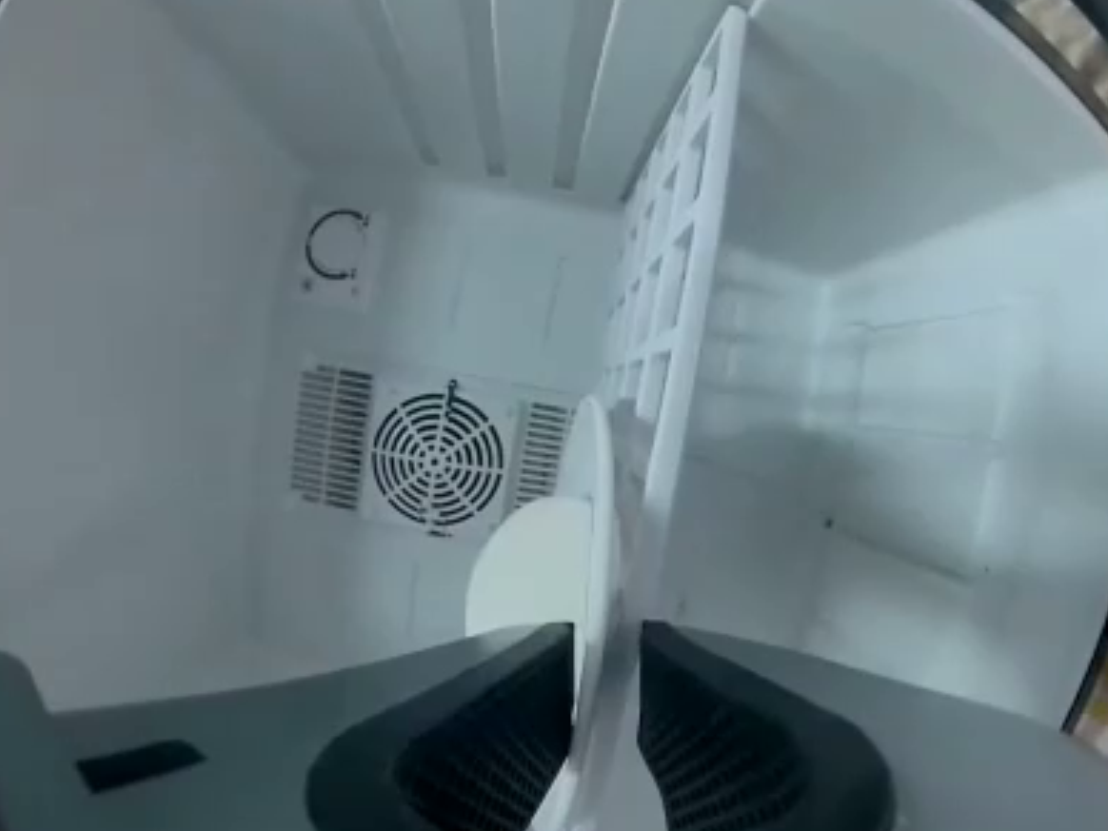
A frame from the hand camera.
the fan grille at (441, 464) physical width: 8.2 cm
